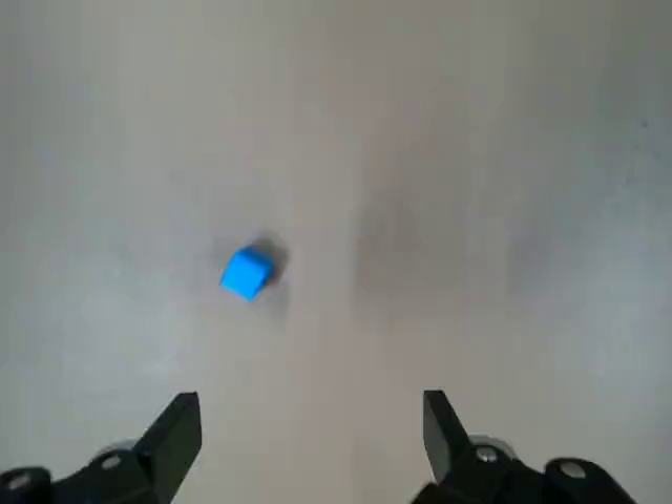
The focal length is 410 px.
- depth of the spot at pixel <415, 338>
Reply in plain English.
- Somewhere near 23.7 centimeters.
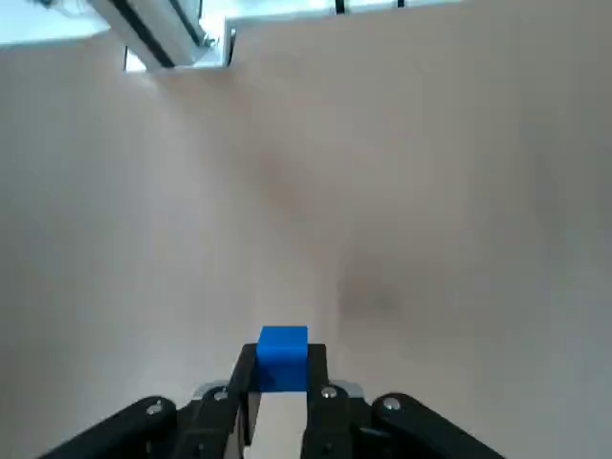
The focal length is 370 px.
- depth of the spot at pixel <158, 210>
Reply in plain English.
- Somewhere near 24.2 centimeters.
